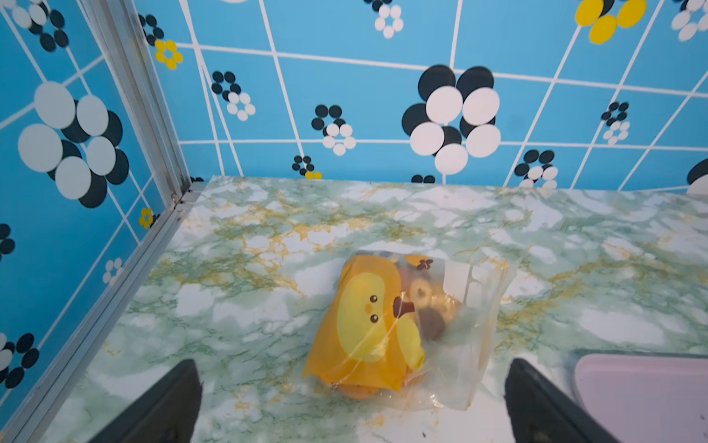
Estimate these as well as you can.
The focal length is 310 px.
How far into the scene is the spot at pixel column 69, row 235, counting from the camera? 34.6 cm from the camera.
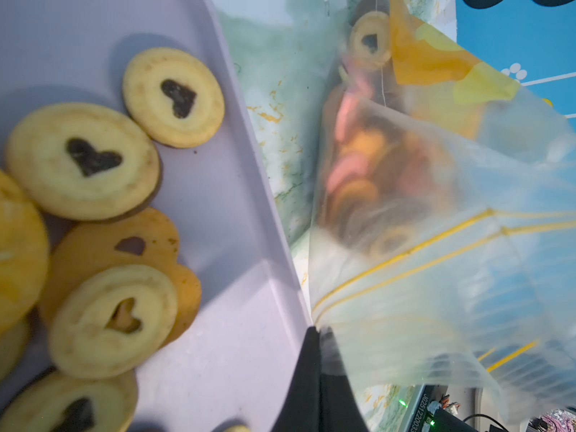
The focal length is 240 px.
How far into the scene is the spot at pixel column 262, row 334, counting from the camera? 13.2 cm from the camera.
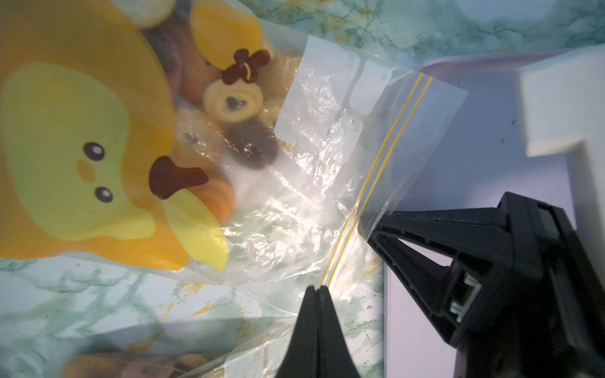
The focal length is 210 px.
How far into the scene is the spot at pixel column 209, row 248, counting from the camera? 12.9 cm from the camera.
